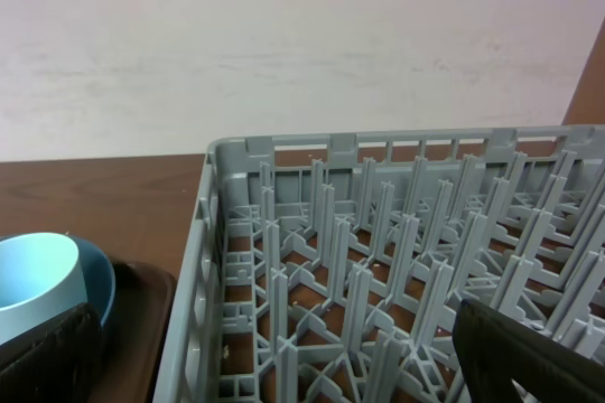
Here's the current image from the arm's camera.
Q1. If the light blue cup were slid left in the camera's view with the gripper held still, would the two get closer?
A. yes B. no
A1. B

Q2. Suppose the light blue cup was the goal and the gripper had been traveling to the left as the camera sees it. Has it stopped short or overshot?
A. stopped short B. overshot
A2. A

